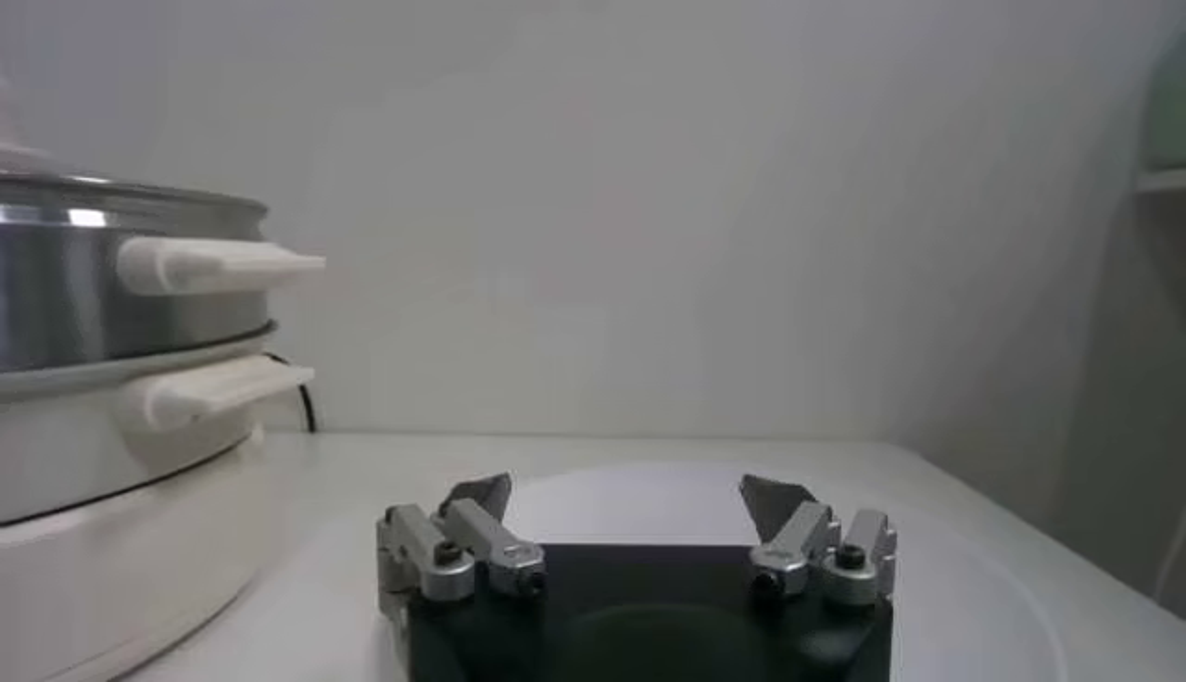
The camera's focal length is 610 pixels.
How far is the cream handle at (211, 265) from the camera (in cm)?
27.2
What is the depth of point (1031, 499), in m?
0.680
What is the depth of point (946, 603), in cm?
32.9
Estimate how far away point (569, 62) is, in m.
0.603
